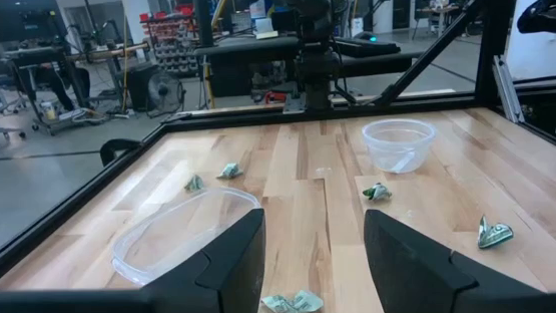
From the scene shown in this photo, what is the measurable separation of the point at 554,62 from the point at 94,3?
4.225 meters

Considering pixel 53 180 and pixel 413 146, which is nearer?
pixel 413 146

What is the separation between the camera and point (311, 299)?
0.272 metres

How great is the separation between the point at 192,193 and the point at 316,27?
402 mm

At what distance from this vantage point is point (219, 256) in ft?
0.235

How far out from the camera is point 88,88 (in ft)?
11.480

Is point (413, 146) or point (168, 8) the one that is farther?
point (168, 8)

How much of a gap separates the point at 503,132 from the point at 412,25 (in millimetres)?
3629

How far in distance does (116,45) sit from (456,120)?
3736mm

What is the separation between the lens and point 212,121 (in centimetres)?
69.0

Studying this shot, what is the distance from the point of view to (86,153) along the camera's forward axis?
2549 millimetres

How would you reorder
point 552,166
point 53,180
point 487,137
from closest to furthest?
point 552,166
point 487,137
point 53,180

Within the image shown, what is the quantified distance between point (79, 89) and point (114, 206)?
3.561m

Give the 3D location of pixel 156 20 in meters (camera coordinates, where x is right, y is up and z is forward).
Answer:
(-1.277, 1.431, 3.489)

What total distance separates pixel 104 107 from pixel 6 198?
1619mm

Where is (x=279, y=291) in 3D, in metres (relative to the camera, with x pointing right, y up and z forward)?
(0.001, -0.120, 0.286)

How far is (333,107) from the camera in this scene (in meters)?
0.691

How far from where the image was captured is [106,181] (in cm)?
50.8

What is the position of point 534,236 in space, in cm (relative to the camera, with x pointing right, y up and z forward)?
(24.4, -7.6, 29.7)

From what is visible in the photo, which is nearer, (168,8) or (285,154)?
(285,154)

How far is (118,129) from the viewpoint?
2.949 m

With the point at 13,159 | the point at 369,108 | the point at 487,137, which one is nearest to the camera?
the point at 487,137

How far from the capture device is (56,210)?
435mm
